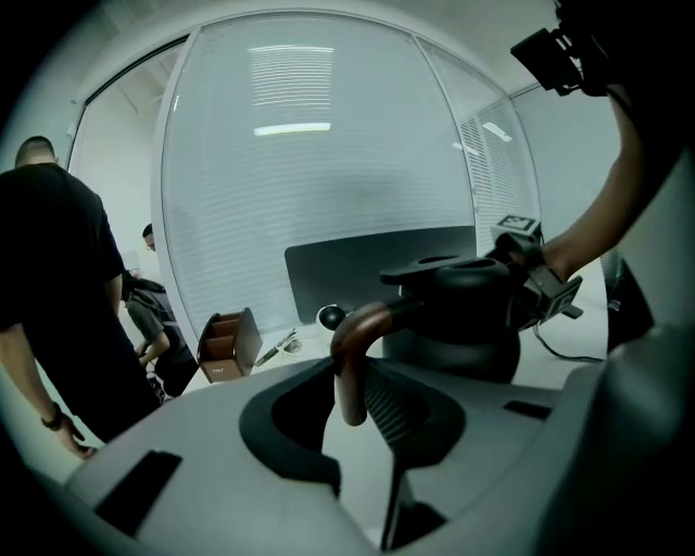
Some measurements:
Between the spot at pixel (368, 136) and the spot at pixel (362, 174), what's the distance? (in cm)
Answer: Close to 15.7 centimeters.
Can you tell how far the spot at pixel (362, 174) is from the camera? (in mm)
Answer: About 487 millimeters from the camera.
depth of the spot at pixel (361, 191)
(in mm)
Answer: Around 497 millimeters.
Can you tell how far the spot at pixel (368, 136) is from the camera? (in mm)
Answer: About 465 millimeters.
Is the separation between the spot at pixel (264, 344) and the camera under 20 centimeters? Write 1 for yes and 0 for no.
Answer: 0
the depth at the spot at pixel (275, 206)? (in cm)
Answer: Roughly 43.2 centimeters.
